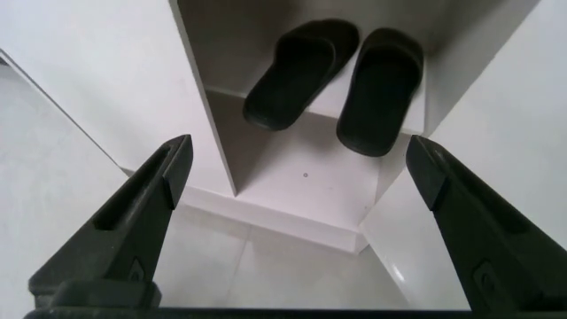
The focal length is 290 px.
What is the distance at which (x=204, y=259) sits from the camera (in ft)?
2.196

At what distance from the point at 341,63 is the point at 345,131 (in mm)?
110

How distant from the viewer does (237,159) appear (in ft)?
2.006

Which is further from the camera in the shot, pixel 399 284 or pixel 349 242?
pixel 349 242

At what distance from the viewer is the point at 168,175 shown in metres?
0.099

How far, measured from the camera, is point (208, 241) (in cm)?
68.7

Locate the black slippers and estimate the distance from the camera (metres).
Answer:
(381, 89), 0.383 metres

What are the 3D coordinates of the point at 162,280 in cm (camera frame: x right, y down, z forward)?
(-27.4, 28.2, 65.6)

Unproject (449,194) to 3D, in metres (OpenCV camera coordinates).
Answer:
(0.056, 0.012, 0.096)

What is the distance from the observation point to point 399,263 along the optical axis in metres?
0.445

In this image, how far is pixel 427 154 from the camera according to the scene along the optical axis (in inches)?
4.25

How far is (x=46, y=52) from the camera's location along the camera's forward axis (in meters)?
0.344

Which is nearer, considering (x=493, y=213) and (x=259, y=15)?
(x=493, y=213)

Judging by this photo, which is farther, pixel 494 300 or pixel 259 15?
pixel 259 15

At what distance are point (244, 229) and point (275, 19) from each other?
0.465m

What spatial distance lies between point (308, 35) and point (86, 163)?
2.329ft

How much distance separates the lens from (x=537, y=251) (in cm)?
6.9

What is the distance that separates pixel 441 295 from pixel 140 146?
0.508 m
